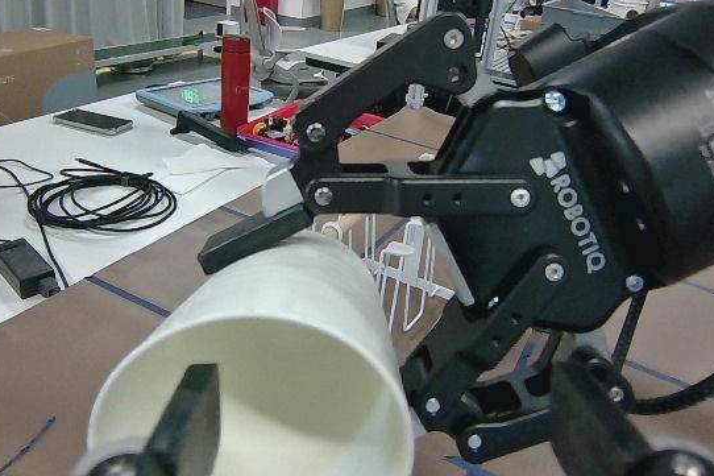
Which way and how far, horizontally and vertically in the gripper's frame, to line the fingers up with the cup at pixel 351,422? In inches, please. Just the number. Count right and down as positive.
-0.4, 1.3
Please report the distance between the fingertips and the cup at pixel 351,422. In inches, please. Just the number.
2.1
